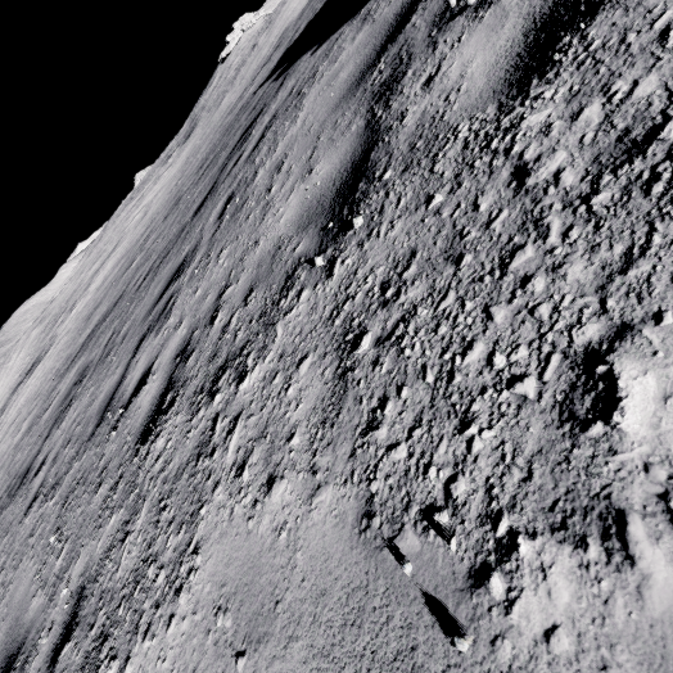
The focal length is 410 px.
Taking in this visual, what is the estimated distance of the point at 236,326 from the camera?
2661mm

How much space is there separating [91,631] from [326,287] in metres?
2.21

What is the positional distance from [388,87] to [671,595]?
272 centimetres

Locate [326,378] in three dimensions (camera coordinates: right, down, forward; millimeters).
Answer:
(-43, 156, 1623)

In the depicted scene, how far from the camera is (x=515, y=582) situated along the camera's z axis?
0.84 metres

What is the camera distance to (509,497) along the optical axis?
0.92 m

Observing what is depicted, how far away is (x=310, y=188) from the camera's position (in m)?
2.81

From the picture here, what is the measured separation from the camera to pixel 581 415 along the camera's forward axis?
88 cm

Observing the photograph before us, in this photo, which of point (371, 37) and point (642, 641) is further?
point (371, 37)

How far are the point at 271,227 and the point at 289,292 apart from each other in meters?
1.02

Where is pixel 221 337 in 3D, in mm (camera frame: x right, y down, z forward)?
(-799, -6, 2802)

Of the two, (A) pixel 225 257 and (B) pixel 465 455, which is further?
(A) pixel 225 257

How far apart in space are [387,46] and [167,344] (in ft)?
10.4

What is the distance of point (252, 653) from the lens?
1283mm

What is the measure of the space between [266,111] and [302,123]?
12.2 ft

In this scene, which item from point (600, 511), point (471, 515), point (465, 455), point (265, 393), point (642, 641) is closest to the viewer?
point (642, 641)

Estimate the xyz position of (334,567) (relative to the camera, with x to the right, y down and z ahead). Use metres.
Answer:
(-0.01, 0.63, 1.19)

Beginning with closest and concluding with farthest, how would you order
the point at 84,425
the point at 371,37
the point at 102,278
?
the point at 371,37, the point at 84,425, the point at 102,278

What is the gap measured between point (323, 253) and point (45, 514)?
475 centimetres

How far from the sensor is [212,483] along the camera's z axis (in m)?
1.95

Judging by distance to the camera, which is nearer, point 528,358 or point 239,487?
point 528,358

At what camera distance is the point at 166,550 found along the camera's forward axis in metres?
2.00

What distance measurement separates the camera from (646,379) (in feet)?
2.68
